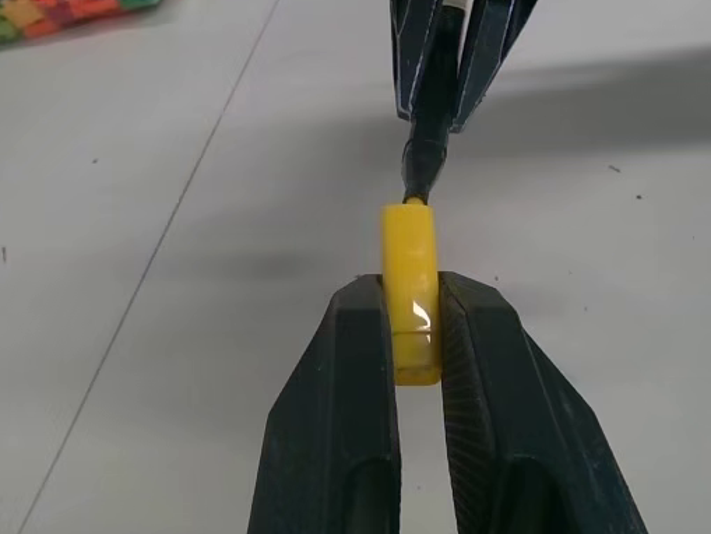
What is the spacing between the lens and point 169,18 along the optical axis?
0.431 metres

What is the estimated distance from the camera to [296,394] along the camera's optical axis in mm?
70

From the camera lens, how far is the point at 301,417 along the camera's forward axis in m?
0.067

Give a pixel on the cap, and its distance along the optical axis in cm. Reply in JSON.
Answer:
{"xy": [411, 273], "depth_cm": 9.6}

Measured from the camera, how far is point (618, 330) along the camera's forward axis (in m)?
0.187

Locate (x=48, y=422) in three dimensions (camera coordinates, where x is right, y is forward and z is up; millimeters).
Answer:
(-122, 219, -62)

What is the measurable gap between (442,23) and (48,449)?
8.10 inches

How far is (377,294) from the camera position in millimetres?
89

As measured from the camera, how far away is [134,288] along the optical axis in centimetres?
25.5

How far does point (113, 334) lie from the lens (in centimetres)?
24.0

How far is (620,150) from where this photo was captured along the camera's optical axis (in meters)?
0.238

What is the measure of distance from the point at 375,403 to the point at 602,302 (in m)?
0.155

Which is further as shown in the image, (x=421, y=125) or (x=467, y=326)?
(x=421, y=125)

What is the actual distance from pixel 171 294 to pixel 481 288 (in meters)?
0.188

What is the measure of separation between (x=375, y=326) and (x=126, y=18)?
467 millimetres

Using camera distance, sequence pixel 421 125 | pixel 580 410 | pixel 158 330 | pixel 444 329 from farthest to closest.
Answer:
pixel 158 330
pixel 421 125
pixel 444 329
pixel 580 410

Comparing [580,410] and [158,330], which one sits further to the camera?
[158,330]

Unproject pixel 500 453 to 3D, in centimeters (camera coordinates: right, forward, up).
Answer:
(1.6, 6.1, -2.1)
